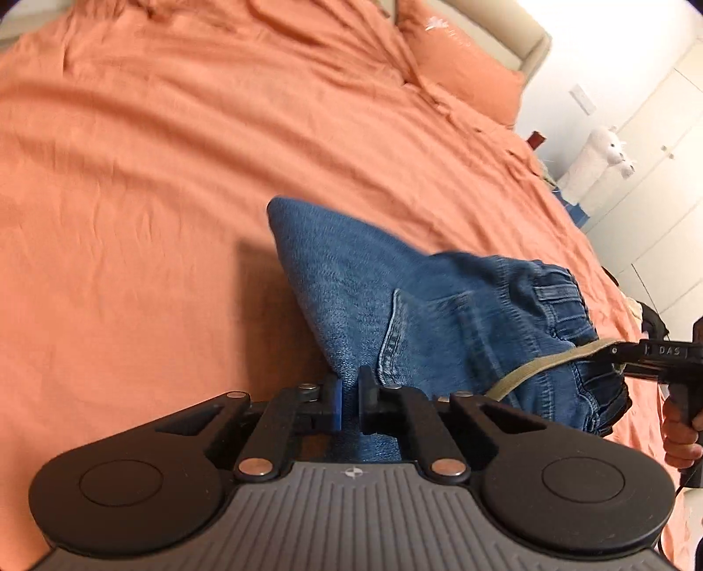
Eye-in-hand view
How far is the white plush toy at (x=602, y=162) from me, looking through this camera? 1.438 metres
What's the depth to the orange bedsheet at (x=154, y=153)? 0.266 metres
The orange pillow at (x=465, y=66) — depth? 0.958 metres
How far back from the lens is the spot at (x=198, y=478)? 0.053 metres
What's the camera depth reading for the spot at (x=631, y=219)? 1.684 metres
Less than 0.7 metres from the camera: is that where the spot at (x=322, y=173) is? yes
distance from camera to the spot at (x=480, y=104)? 1.042 metres
